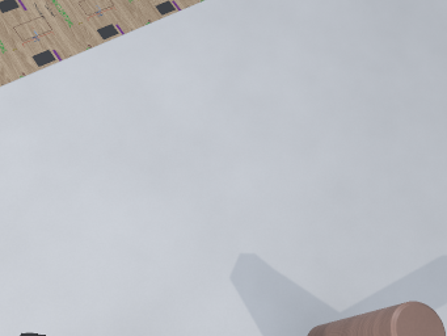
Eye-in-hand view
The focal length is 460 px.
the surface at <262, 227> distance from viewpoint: 22.6 cm
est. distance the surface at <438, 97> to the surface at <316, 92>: 7.8 cm
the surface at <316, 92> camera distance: 26.8 cm
